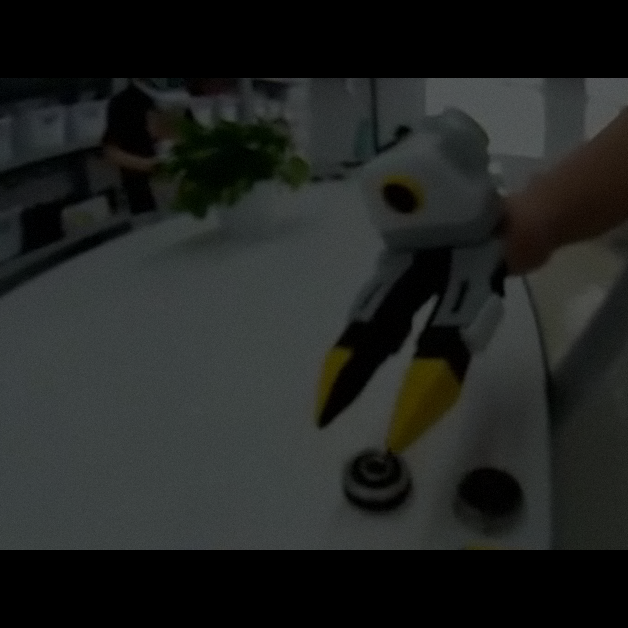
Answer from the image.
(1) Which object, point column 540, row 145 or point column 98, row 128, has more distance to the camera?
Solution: Point column 540, row 145 sits farther back.
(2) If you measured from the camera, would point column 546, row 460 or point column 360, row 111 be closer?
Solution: Should be point column 546, row 460.
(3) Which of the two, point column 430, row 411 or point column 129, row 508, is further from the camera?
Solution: Point column 129, row 508, by depth.
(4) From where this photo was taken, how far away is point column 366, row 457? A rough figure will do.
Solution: Estimated at 23cm.
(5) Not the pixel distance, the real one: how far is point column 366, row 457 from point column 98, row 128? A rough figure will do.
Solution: It's about 246cm.
